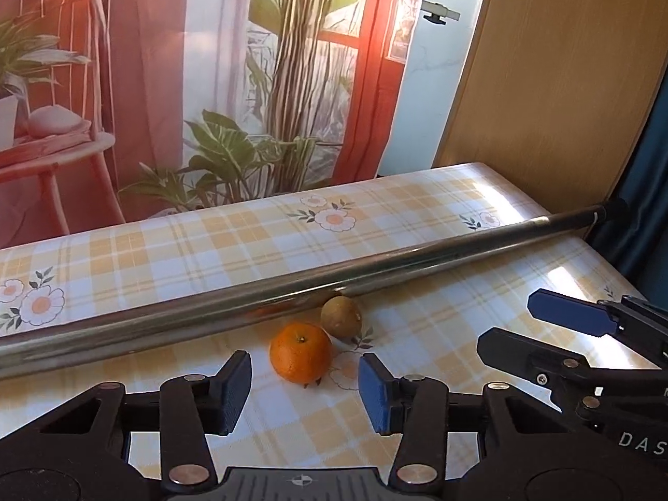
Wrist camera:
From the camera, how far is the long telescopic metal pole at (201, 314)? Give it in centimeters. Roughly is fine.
23 centimeters.

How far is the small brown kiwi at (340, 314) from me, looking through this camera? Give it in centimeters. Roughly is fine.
25 centimeters.

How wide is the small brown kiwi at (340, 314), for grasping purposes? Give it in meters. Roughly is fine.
0.03 meters.

